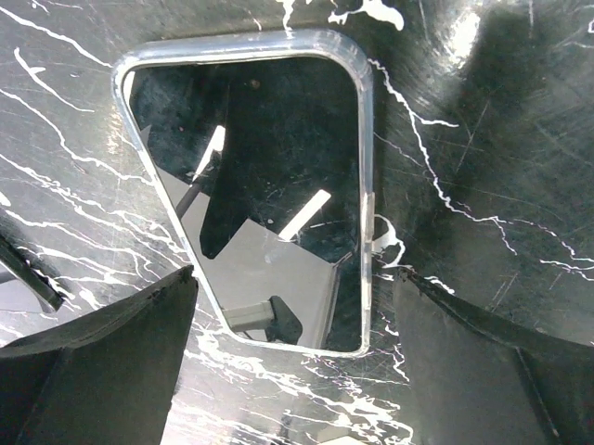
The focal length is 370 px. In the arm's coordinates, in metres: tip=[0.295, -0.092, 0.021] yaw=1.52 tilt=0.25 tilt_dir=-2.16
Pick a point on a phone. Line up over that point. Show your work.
Phone: at (269, 185)
Spot straight below the gripper: (298, 260)
Offset right in the picture ≈ -0.009 m
Offset up in the picture ≈ 0.040 m
Picture right, in the arm's axes = (cos(yaw), sin(yaw)) = (cos(1.52), sin(1.52)) = (0.051, 0.999)
Picture up, in the arm's axes = (-sin(yaw), cos(yaw)) = (-0.999, 0.051)
Move = offset right × picture right + offset up × picture up = -0.009 × (0.051, 0.999) + 0.040 × (-0.999, 0.051) = (-0.040, -0.007) m
Goal = tip + move = (0.295, -0.092) + (-0.040, -0.007) = (0.255, -0.099) m
Distance to move = √((-0.040)² + (-0.007)²) = 0.041 m
Lined up before moving (within 0.02 m)? 0.041 ≥ 0.02, so no
